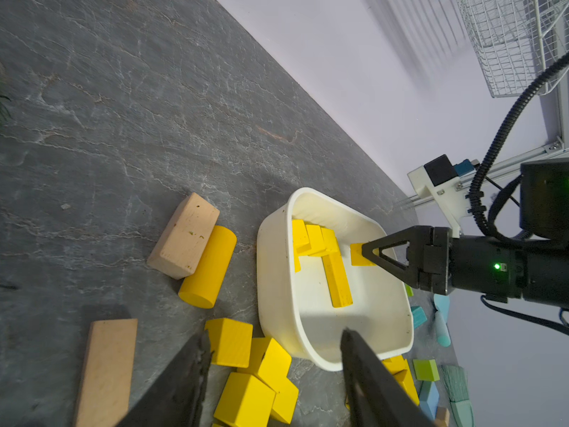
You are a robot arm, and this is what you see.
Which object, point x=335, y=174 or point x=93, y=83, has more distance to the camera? point x=335, y=174
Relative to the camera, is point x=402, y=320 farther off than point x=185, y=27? yes
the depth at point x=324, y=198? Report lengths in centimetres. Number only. 27.7
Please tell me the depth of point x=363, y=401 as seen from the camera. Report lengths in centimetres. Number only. 7.6
